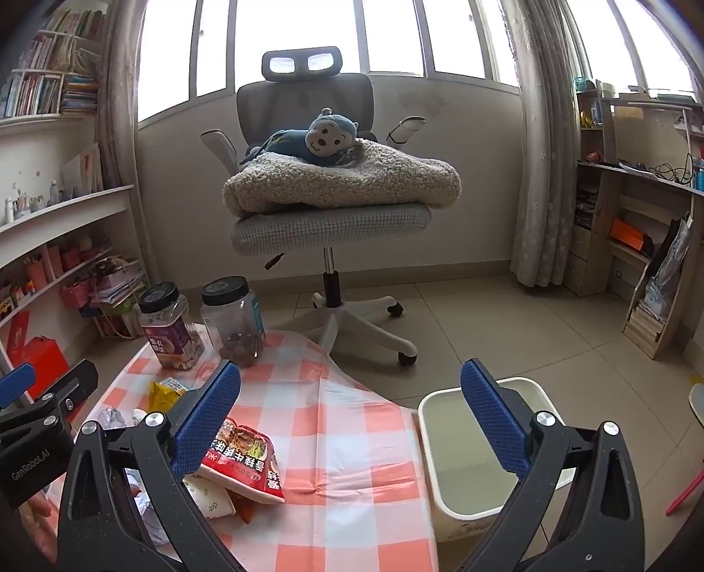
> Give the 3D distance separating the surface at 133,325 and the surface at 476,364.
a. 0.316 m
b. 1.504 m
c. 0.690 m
b. 1.504 m
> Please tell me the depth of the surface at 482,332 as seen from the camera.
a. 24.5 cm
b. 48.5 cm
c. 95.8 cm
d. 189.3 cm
c. 95.8 cm
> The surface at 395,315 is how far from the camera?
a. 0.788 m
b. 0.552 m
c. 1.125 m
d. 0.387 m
c. 1.125 m
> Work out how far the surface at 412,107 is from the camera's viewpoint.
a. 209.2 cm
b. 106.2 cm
b. 106.2 cm
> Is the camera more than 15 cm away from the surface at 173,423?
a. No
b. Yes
a. No
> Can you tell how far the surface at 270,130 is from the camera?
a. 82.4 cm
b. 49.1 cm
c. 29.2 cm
a. 82.4 cm
